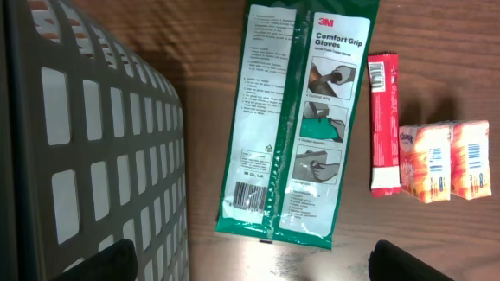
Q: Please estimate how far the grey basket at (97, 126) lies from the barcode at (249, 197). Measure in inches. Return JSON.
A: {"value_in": 8.4}
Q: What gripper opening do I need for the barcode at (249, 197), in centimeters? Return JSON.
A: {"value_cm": 3.4}
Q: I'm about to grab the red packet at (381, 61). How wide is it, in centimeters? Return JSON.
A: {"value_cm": 2.9}
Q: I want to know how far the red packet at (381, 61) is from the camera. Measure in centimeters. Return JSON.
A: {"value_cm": 30.2}
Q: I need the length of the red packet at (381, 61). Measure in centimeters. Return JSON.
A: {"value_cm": 15.6}
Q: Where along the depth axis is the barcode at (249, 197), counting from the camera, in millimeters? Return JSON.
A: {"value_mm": 323}
